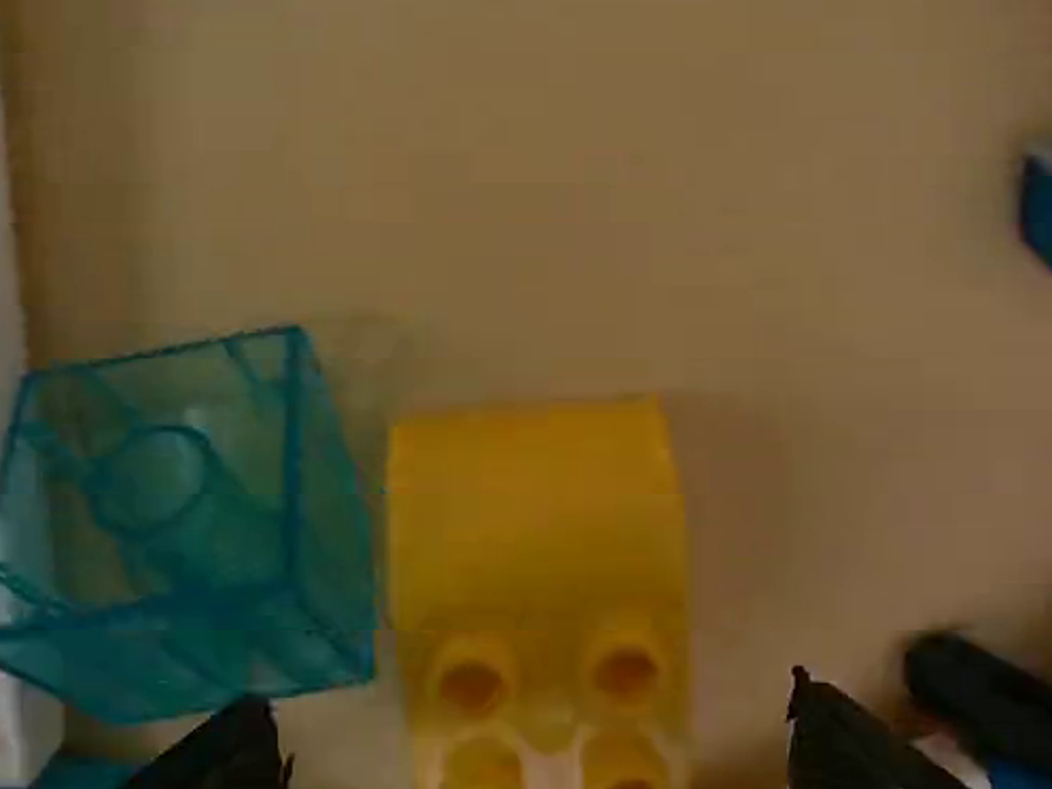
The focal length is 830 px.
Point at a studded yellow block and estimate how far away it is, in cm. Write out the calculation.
Location: (537, 522)
Edge pixels: (399, 649), (687, 632)
Size in pixels = √((687 - 399)² + (649 - 632)²) = 289 px
True size ≈ 3.1 cm
Depth = focal length · true size / size in pixels = 830 · 3.1 / 289 = 8.9 cm
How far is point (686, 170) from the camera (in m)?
0.097
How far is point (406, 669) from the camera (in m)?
0.088
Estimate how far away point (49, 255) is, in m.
0.095
